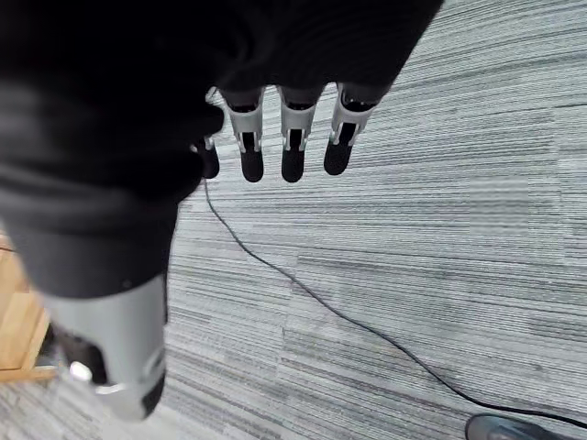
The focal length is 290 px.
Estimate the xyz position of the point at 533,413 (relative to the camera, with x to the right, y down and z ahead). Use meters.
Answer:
(0.354, 0.255, 0.409)

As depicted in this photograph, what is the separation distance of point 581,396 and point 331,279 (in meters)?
0.40

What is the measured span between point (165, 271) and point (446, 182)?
58.8 cm

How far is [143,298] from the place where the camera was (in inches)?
2.57

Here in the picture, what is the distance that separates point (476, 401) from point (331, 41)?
1.822 feet

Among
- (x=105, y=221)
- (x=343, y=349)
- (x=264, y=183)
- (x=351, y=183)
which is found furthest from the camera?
(x=264, y=183)

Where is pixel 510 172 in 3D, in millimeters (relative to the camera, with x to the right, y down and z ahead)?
(390, -111, 503)

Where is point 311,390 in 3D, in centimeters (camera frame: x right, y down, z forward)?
(4.7, 29.5, 55.2)

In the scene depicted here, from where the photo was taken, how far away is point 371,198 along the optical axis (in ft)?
1.97

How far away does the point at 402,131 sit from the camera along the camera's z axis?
0.61 metres

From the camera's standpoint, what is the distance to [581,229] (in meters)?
0.44

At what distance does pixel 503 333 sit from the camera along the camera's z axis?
0.45 metres

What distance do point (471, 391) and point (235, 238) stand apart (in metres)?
0.56

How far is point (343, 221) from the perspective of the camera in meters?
0.62

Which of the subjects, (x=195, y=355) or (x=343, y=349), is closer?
(x=343, y=349)

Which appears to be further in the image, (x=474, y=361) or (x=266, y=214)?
(x=266, y=214)

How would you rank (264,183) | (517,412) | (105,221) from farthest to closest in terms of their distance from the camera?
(264,183), (517,412), (105,221)

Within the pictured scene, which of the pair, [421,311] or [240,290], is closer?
[421,311]

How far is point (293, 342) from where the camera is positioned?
1.945ft

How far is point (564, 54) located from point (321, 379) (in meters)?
0.75

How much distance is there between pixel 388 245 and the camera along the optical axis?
560 mm

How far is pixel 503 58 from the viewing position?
55.5 cm

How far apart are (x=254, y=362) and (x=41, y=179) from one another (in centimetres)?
63.9
